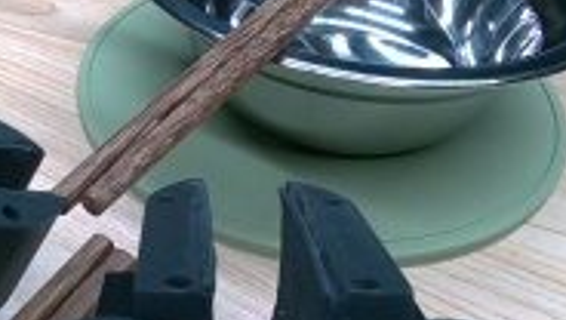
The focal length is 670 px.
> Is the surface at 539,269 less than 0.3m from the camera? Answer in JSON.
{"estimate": true}
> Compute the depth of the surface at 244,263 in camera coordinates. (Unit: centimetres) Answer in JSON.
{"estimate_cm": 17.4}
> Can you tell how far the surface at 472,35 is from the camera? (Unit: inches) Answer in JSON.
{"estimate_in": 8.9}
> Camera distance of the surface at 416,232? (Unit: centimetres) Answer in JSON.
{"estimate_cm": 18.5}
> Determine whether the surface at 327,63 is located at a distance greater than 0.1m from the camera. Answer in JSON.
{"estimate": true}
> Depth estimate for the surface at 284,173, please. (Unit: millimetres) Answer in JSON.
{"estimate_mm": 195}
